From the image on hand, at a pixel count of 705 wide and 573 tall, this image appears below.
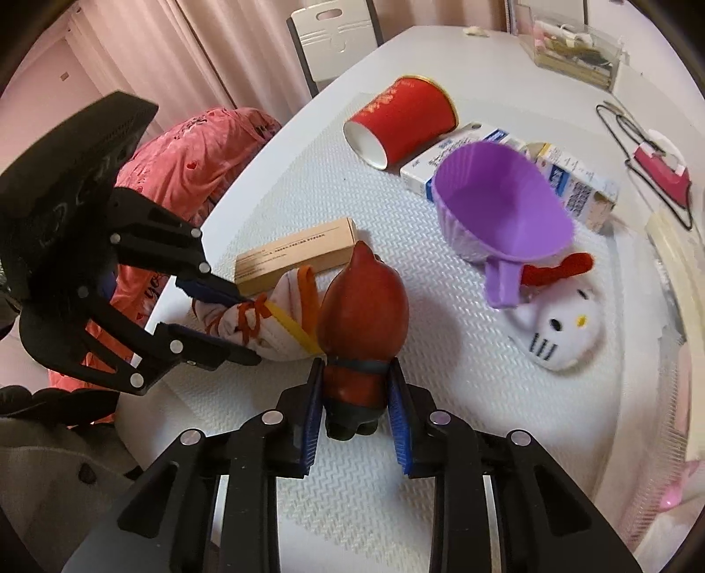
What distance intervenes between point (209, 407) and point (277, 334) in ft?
0.287

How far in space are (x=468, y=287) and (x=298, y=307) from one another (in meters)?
0.099

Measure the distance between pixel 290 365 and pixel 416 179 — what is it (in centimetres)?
15.1

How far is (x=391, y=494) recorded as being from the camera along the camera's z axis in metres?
0.113

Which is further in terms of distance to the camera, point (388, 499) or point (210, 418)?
point (210, 418)

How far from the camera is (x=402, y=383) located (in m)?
0.097

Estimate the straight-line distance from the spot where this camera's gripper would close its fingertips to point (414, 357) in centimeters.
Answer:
3.6

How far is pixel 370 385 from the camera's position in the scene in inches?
4.14

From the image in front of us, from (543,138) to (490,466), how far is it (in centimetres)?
30.3

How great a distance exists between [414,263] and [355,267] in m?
0.066

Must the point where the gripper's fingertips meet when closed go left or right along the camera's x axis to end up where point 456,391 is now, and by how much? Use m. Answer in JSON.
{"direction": "right", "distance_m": 0.054}

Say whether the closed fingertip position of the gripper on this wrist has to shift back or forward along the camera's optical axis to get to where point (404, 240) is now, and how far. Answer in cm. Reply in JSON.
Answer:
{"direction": "forward", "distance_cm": 4.8}

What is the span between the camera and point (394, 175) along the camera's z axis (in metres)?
0.208

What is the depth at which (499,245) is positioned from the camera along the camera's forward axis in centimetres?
14.0

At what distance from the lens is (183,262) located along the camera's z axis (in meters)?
0.142

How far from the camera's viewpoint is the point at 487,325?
0.139m

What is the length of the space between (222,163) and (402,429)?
49.00 inches

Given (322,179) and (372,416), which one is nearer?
(372,416)

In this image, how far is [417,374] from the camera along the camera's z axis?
5.45 inches

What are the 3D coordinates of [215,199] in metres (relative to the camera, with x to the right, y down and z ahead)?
(-0.589, -0.433, 1.020)

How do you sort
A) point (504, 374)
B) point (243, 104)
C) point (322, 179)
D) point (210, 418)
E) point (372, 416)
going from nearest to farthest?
point (372, 416) < point (504, 374) < point (210, 418) < point (322, 179) < point (243, 104)

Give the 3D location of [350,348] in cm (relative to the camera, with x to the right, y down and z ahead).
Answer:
(0.0, 1.9, 10.6)

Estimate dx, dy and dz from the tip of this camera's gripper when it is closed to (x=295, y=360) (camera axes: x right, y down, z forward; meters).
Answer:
(-0.035, 0.001, 0.030)

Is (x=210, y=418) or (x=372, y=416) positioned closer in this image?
(x=372, y=416)

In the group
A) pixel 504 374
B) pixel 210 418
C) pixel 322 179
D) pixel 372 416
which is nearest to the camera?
pixel 372 416

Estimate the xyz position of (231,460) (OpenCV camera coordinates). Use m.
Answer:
(-0.031, 0.042, 0.057)

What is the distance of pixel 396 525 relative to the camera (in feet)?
0.342
